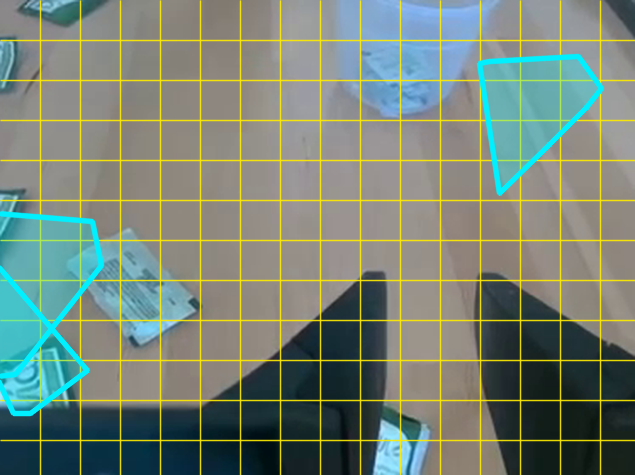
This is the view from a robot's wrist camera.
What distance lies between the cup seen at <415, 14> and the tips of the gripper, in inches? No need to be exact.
about 9 inches
